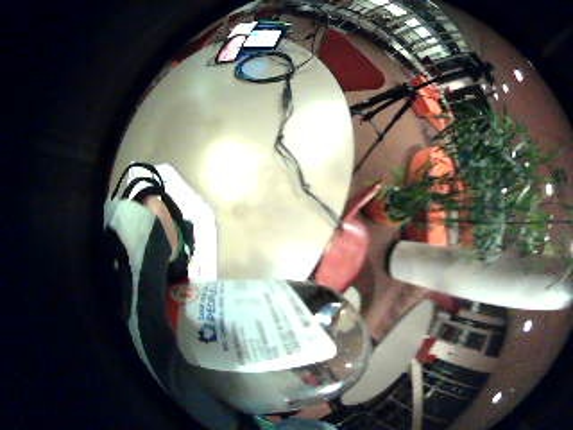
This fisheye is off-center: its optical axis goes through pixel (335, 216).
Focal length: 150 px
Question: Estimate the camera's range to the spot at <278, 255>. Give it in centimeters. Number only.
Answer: 25.8

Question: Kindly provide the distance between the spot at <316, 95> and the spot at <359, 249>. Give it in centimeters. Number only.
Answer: 77.7

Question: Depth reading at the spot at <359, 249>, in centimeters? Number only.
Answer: 84.9

